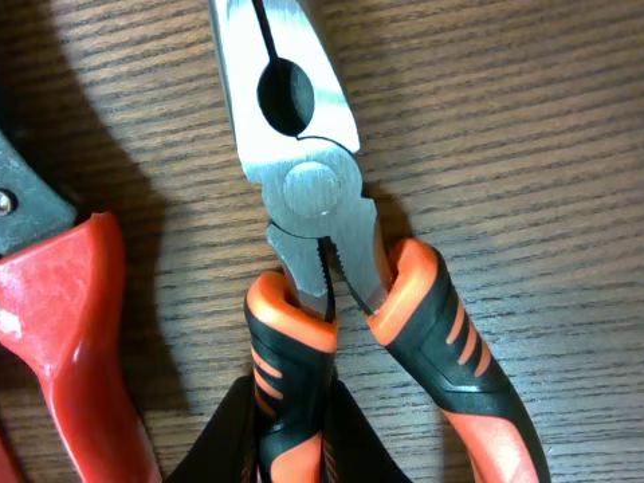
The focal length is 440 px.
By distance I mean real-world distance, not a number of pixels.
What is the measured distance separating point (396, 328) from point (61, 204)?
0.06m

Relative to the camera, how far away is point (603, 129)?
0.08 meters

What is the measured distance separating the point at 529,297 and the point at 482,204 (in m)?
0.02

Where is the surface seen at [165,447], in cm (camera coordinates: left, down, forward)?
(3.7, 4.9, 10.0)

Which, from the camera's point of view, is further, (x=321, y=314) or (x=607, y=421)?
(x=607, y=421)

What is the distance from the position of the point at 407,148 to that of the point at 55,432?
0.10 metres

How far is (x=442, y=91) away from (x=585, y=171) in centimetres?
3.2

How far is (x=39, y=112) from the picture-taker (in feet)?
0.25

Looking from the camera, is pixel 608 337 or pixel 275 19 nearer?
pixel 275 19

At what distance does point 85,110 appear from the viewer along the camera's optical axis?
0.249 feet

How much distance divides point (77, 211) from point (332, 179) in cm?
4.2

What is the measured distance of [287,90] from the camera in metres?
0.07

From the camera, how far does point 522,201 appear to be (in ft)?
0.29

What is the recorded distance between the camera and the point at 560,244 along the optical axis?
9.1 centimetres

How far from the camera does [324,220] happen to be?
71mm

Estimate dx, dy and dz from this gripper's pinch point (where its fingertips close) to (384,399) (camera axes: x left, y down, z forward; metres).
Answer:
(-0.021, 0.001, 0.005)

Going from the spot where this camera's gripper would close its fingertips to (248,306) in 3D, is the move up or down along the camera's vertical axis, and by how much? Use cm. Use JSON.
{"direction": "up", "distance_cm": 2.3}

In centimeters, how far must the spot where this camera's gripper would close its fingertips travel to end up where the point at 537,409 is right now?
5.7

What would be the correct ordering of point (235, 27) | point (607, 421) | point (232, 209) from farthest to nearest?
point (607, 421)
point (232, 209)
point (235, 27)

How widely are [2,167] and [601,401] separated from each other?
0.13 metres

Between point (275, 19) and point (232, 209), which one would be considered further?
point (232, 209)

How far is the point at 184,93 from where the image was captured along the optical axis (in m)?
0.08

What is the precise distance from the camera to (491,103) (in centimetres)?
8.1

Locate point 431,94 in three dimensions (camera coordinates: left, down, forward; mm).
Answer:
(-20, -27, 80)

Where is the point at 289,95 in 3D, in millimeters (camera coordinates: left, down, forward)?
(5, -23, 69)

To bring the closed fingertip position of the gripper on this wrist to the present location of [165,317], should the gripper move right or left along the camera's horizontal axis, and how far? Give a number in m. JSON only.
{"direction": "left", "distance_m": 0.026}

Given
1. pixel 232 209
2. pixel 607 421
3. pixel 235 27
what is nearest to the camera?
pixel 235 27
